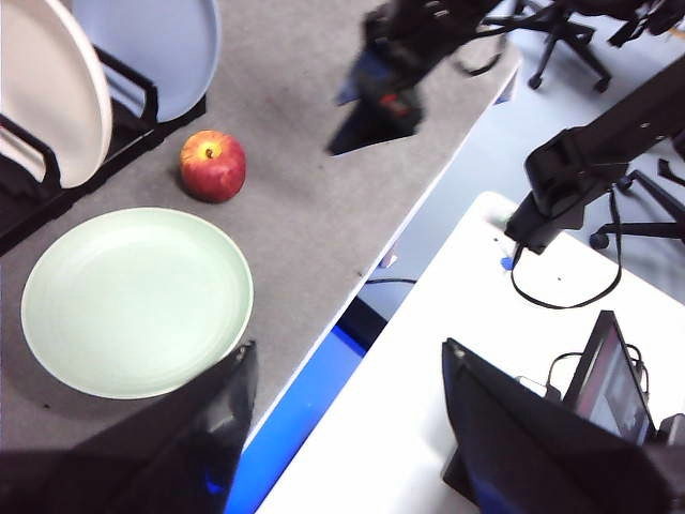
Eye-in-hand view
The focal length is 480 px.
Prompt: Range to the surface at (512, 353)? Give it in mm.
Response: 545 millimeters

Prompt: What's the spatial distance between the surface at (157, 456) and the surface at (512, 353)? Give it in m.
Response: 0.518 meters

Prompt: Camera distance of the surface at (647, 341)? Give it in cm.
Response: 59.4 centimeters

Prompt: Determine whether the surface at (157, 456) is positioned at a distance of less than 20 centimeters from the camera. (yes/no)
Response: yes

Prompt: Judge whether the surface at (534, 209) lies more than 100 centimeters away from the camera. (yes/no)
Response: no

